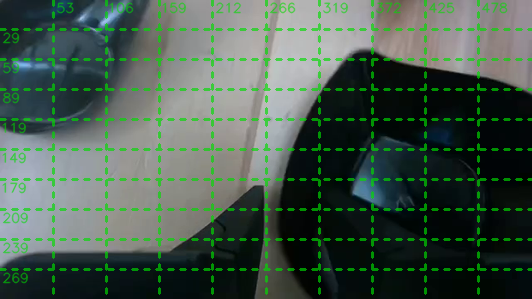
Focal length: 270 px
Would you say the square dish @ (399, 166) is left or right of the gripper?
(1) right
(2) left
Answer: (1) right
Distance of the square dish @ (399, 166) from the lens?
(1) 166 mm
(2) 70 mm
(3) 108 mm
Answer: (3) 108 mm
